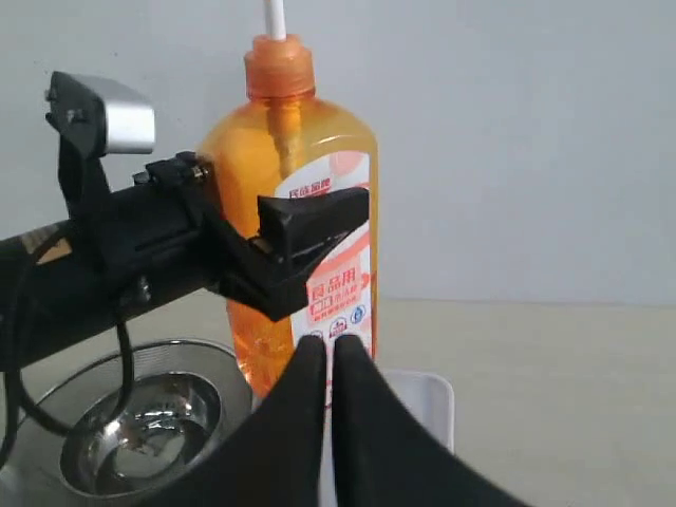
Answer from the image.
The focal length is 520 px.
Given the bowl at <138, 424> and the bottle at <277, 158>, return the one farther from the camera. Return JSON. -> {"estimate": "bowl"}
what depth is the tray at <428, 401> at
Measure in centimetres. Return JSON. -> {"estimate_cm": 53.2}
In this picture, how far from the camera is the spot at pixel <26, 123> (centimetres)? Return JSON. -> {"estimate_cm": 71.3}
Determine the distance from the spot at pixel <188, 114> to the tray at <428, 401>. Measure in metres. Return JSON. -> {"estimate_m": 0.442}
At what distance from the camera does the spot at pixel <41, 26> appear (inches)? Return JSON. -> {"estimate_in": 25.5}
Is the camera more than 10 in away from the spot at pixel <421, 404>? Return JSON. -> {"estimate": true}
